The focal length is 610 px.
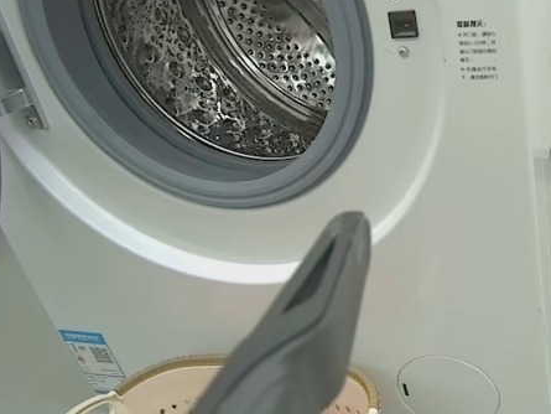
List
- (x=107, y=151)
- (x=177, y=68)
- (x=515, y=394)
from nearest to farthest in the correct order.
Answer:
(x=515, y=394)
(x=107, y=151)
(x=177, y=68)

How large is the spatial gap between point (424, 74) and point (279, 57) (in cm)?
35.4

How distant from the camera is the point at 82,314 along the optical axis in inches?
27.71

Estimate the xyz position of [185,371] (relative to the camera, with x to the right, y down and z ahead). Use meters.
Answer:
(-0.079, 0.153, 0.626)

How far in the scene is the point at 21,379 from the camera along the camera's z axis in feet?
2.879

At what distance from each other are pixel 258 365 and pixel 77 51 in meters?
0.551

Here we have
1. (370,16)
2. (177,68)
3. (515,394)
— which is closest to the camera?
(370,16)

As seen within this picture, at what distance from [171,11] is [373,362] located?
0.443m

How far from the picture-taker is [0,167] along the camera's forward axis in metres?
0.584

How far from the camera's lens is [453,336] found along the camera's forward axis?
1.682 ft

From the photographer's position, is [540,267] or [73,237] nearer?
[540,267]

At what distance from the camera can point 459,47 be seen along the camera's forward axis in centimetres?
38.0

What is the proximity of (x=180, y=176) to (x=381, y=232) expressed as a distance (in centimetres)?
19.0

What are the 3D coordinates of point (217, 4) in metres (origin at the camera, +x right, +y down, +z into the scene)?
(-0.066, -0.238, 0.753)

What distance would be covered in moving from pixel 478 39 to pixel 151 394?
44.9 cm

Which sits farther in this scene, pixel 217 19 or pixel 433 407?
pixel 217 19

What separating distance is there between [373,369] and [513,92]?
0.307 metres

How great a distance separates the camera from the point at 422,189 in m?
0.449

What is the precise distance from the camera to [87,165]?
614 millimetres

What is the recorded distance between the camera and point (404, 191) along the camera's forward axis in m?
0.473

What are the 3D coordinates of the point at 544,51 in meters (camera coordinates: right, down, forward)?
(0.195, -0.116, 0.419)

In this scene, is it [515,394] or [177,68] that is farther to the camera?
[177,68]

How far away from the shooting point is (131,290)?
2.137ft
